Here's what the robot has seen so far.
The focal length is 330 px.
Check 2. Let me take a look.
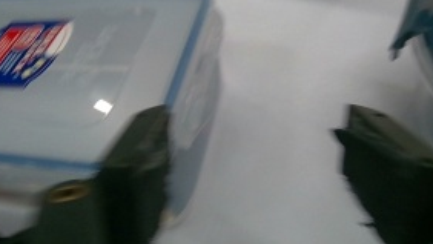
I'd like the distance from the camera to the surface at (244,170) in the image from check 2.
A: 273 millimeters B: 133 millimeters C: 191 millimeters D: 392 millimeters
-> C: 191 millimeters
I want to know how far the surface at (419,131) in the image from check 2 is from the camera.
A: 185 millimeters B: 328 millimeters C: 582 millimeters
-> A: 185 millimeters
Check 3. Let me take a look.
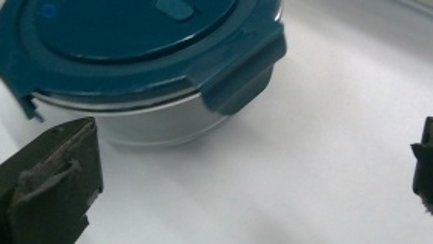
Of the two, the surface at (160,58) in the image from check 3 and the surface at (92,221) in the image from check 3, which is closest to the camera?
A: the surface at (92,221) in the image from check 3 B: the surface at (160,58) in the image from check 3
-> B: the surface at (160,58) in the image from check 3
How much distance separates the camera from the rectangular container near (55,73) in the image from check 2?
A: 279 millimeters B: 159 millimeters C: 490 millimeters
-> B: 159 millimeters
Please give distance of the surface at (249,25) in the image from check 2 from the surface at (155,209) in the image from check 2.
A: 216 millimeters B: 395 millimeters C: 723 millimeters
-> A: 216 millimeters
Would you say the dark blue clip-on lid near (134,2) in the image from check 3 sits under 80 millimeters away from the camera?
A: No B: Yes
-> A: No
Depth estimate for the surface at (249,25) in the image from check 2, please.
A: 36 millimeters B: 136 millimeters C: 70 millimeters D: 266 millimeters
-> D: 266 millimeters
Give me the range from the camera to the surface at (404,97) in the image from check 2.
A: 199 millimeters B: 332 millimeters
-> A: 199 millimeters
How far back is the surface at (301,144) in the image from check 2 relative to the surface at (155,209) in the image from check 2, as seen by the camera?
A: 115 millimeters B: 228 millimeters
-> A: 115 millimeters
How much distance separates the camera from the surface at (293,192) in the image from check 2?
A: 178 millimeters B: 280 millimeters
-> A: 178 millimeters
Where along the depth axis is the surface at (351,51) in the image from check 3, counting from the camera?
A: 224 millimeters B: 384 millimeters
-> A: 224 millimeters
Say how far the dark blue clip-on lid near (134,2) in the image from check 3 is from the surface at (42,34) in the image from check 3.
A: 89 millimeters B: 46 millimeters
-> B: 46 millimeters
